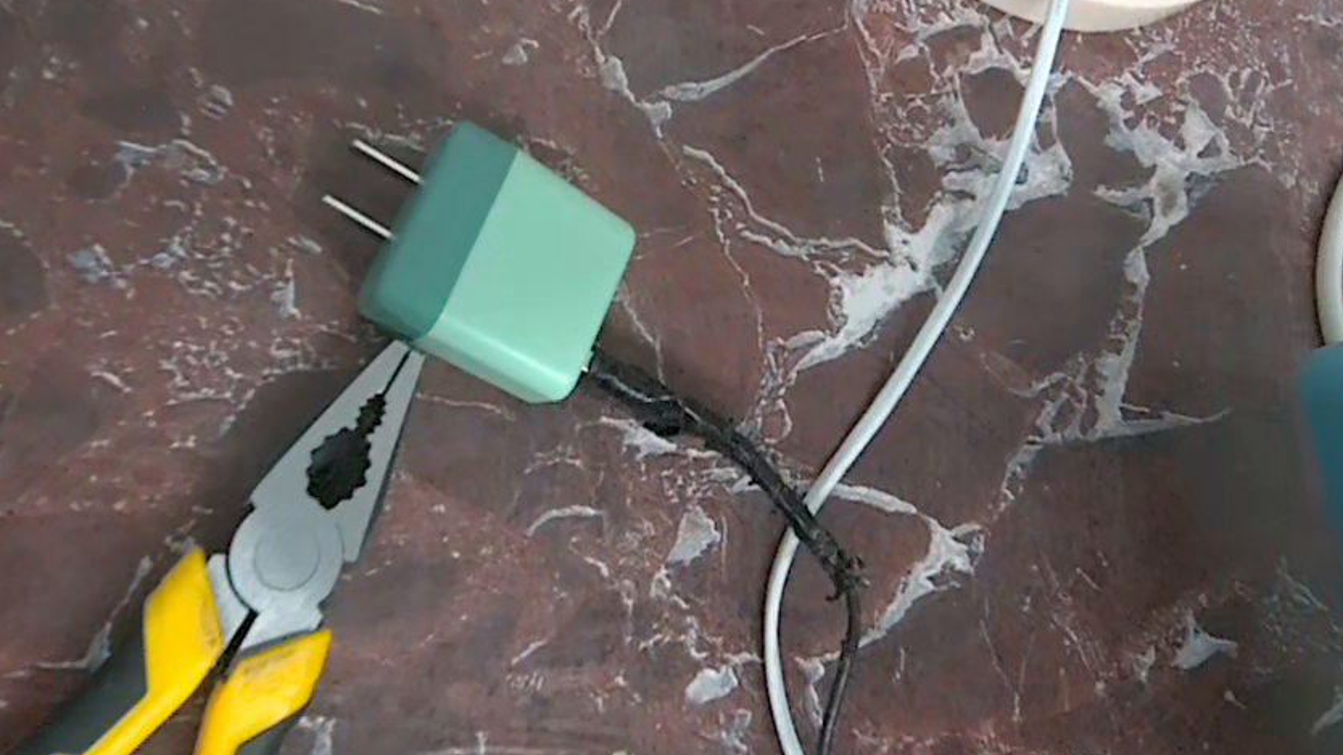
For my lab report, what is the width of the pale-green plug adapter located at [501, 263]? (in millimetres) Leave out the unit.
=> 46
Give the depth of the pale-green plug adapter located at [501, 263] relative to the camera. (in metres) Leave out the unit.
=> 0.220
